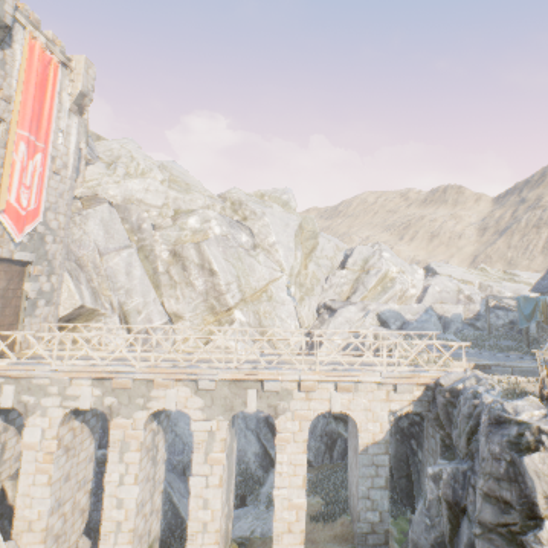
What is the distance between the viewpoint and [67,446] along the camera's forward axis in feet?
67.6

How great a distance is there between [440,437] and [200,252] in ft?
73.5

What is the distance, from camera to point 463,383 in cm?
1671

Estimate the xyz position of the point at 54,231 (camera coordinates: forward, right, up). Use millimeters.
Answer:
(25097, -10560, 2278)

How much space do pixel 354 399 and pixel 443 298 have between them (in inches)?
961

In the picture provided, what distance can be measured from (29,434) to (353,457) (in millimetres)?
12032

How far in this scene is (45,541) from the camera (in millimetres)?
19553

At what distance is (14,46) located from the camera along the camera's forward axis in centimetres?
2024

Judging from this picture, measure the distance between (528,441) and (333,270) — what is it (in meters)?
32.2

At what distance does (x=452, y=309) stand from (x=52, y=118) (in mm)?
30872

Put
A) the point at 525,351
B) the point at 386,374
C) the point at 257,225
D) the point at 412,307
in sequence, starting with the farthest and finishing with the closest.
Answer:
the point at 257,225 → the point at 412,307 → the point at 525,351 → the point at 386,374

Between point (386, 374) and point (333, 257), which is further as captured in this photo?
point (333, 257)

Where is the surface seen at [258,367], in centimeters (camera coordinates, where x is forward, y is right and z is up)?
(1962, -46, -342)

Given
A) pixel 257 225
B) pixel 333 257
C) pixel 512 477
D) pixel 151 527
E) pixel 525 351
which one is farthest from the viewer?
pixel 333 257

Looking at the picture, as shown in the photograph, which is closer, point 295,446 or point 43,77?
point 295,446

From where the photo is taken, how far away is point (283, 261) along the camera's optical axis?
1540 inches

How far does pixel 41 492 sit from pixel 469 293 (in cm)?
3357

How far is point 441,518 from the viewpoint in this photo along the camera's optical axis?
15.0 m

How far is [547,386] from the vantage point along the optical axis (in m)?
12.7

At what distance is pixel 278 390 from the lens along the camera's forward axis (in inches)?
746

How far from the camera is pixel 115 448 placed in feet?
63.8

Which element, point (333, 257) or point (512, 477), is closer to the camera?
point (512, 477)

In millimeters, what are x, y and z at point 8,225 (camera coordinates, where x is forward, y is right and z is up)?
(21069, -10645, 2158)
